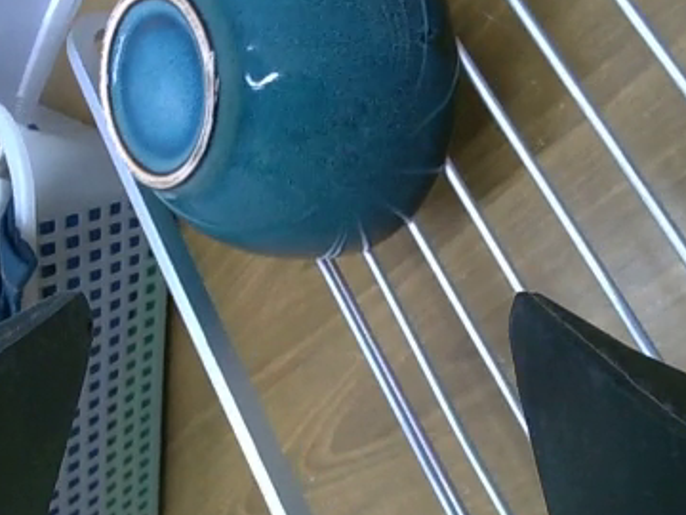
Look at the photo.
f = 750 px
> the depth at the surface at column 309, row 140? Report lengths in centimeters.
20.3 centimetres from the camera.
> depth of the surface at column 197, row 201
Report lengths in centimeters.
Its depth is about 22.0 centimetres.
> How far away does the surface at column 221, row 502 sit from the point where this was shot? Report lengths in centimeters.
44.2 centimetres or so.
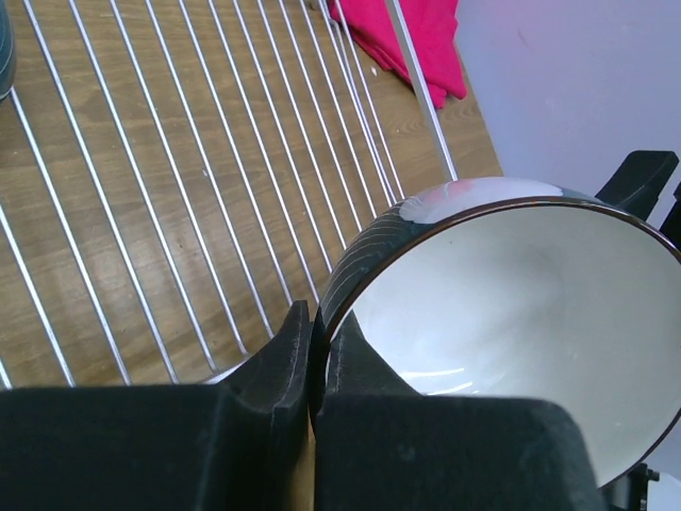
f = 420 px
> the depth at the surface at column 190, row 334? Report lengths in centimeters.
29.9 centimetres from the camera.
> depth of the surface at column 432, row 155
Report lengths in centimeters.
Its depth is about 53.9 centimetres.
> How far away does the surface at column 148, row 308 sit from the point where this was shot? Report lengths in centimeters.
28.2 centimetres or so.
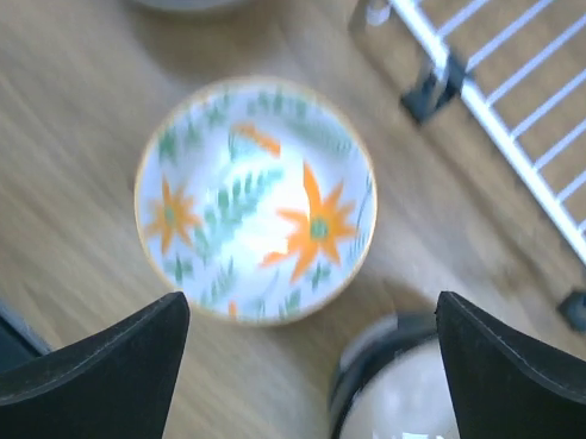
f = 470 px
> the depth at the surface at column 156, row 406? Report lengths in centimeters.
12.4 centimetres from the camera.
> depth of the surface at column 449, row 69
Report lengths in centimeters.
Its depth is about 23.3 centimetres.
> How far away does the surface at column 25, row 305 sit from the point where this was shot? Report lengths in centimeters.
30.2 centimetres or so.
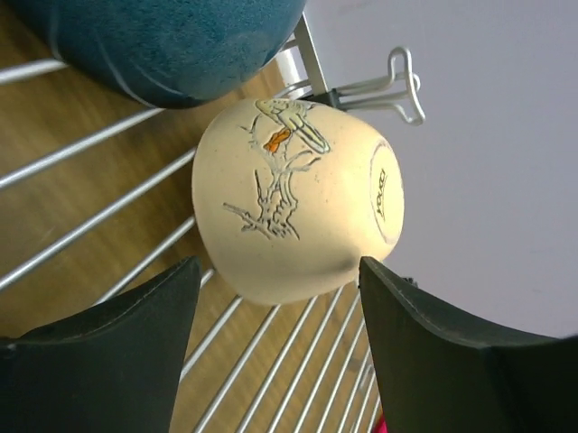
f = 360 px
> the depth at the surface at column 545, row 196? Report lengths in centimeters.
29.5 centimetres from the camera.
> depth of the surface at column 237, row 178
Report lengths in centimeters.
Its depth is about 13.7 centimetres.
> How far away does the surface at column 218, row 278 sit from the point where this was shot? Report lengths in centimeters.
13.5 centimetres or so.
